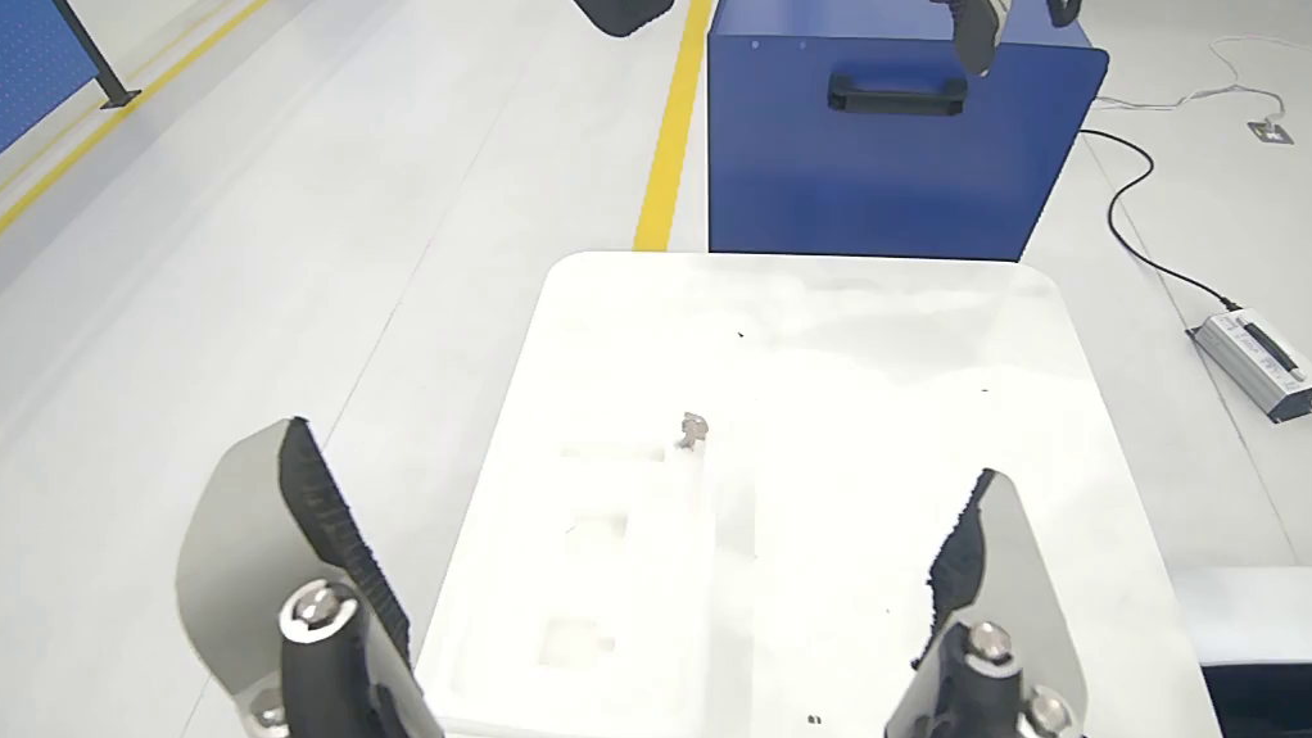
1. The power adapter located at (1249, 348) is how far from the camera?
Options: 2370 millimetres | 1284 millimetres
1284 millimetres
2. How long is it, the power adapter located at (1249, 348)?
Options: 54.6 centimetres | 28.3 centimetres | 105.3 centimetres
28.3 centimetres
